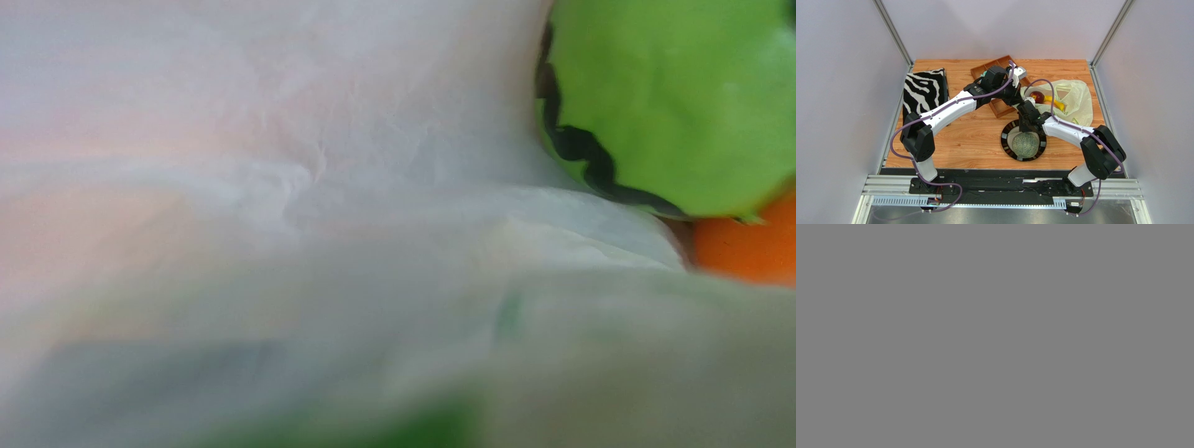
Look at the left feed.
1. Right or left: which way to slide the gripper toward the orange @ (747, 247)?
right
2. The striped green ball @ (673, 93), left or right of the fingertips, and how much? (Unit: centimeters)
right by 8.0 centimeters
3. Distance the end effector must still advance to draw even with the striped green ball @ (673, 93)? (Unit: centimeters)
1.8 centimeters
